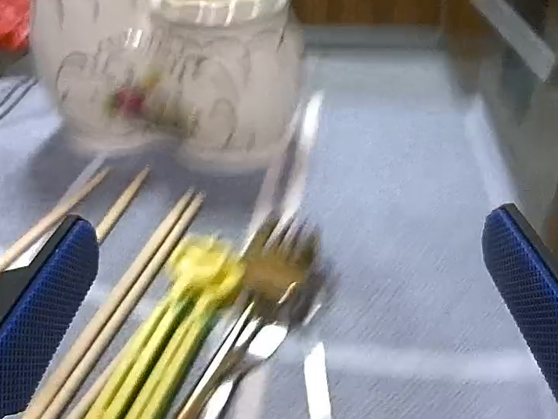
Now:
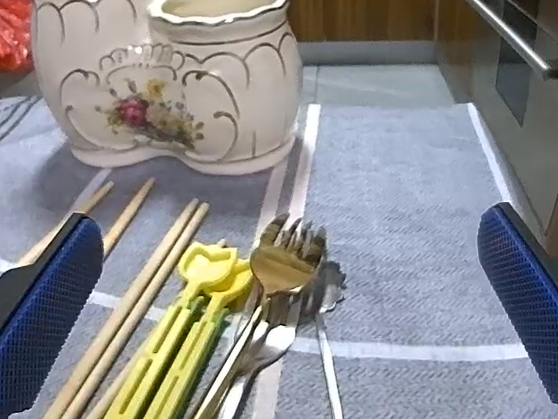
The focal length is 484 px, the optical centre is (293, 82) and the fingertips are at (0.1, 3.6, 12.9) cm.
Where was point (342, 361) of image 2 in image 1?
[331, 366]
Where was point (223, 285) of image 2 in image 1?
[212, 284]
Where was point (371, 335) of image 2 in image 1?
[360, 341]
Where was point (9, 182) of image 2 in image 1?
[3, 167]
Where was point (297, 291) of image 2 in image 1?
[287, 294]
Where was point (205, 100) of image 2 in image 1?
[204, 87]
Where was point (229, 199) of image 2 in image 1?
[225, 190]
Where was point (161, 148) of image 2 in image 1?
[158, 134]
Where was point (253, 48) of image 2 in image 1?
[255, 33]
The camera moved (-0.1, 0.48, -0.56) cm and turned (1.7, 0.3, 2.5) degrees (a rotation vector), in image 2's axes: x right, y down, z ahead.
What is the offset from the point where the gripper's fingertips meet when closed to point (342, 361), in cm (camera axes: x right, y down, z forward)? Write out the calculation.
Same point in image 1: (331, 366)
Lens distortion: too large to triangulate
Depth by eye ≈ 16.1 cm
Right of the camera ≈ 1.9 cm
Down from the camera ≈ 10.6 cm
Offset = (right, down, depth) - fingertips = (1.9, 10.6, 16.1) - (0.1, 3.6, 12.9) = (1.8, 7.0, 3.2) cm
Would closing now pinch that exact spot? no
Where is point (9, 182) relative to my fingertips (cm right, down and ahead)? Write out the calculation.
Same point in image 1: (3, 167)
Lens distortion: too large to triangulate
Depth by eye ≈ 27.6 cm
Right of the camera ≈ -18.9 cm
Down from the camera ≈ 6.7 cm
Offset = (right, down, depth) - fingertips = (-18.9, 6.7, 27.6) - (0.1, 3.6, 12.9) = (-19.0, 3.1, 14.7) cm
Would closing now pinch that exact spot? no
